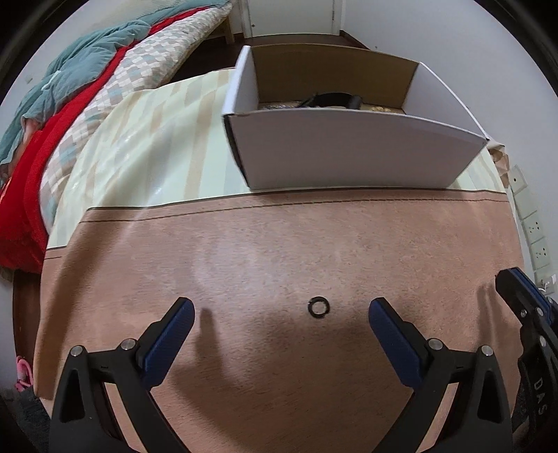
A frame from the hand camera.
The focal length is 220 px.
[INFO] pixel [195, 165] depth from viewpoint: 16.6 cm
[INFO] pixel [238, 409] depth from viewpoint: 9.9 cm
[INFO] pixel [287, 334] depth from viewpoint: 11.7 cm
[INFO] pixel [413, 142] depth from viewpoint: 10.4 cm
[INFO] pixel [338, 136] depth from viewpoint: 10.4 cm
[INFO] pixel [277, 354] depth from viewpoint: 11.3 cm
